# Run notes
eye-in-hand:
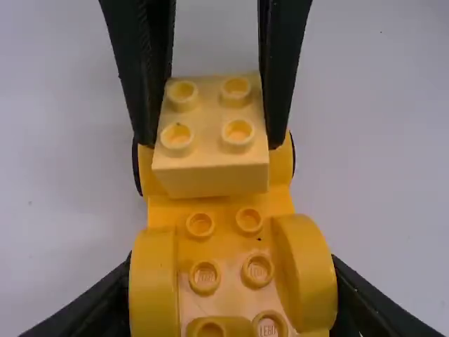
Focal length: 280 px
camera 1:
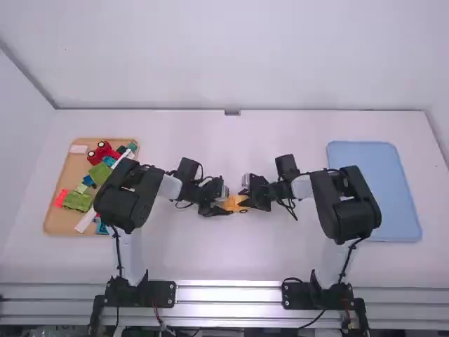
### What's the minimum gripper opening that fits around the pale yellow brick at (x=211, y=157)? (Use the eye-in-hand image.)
31 millimetres

